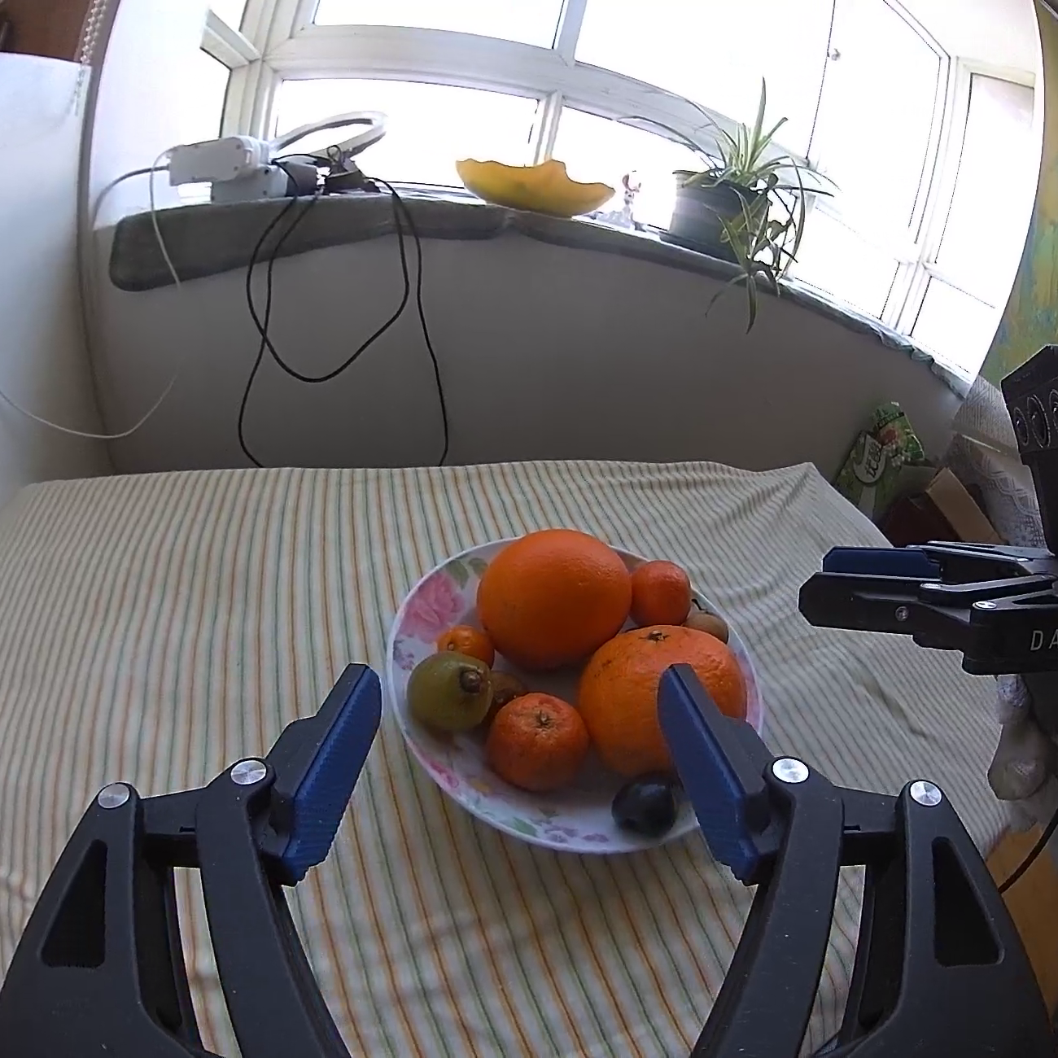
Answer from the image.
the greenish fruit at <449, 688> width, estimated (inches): 1.2
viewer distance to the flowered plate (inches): 6.5
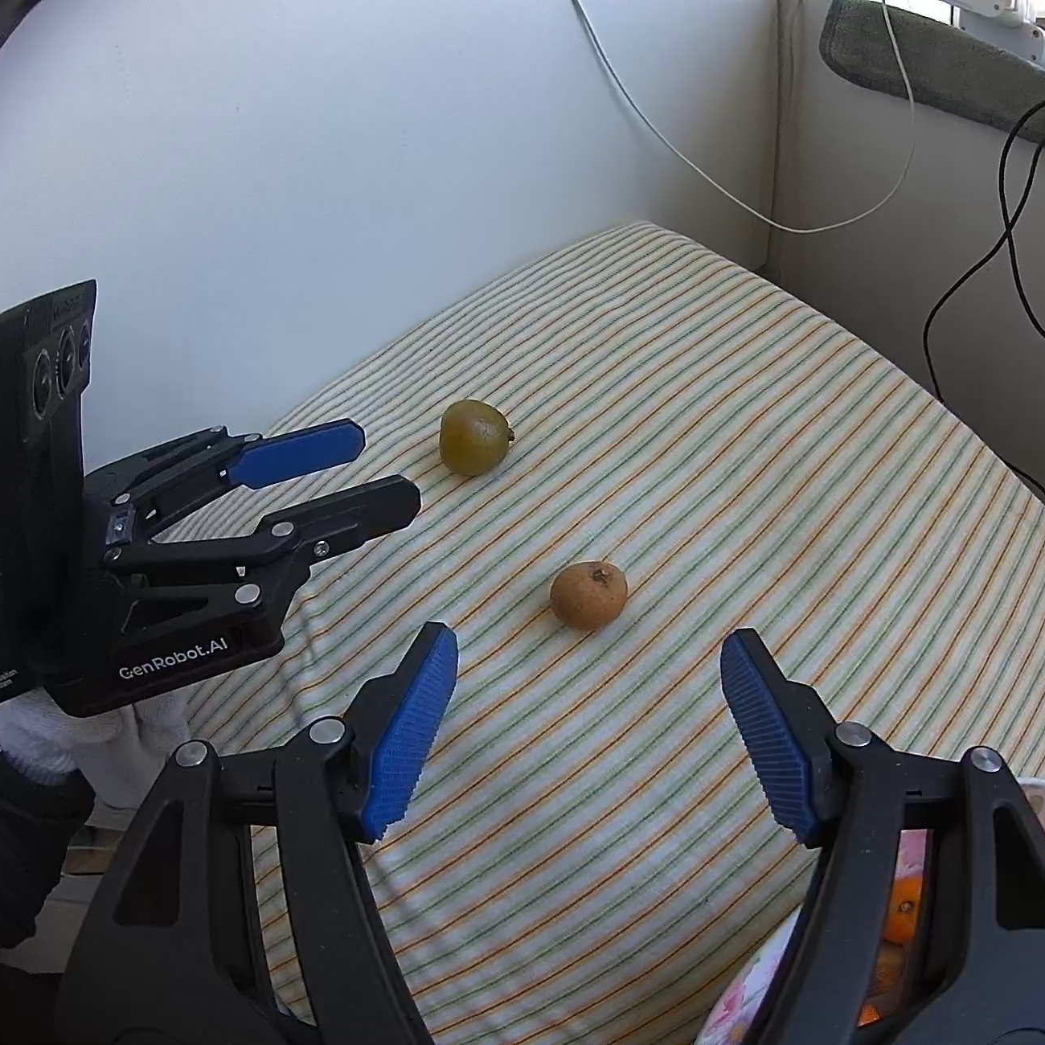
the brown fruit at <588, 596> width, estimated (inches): 1.1
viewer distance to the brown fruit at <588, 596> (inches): 6.7
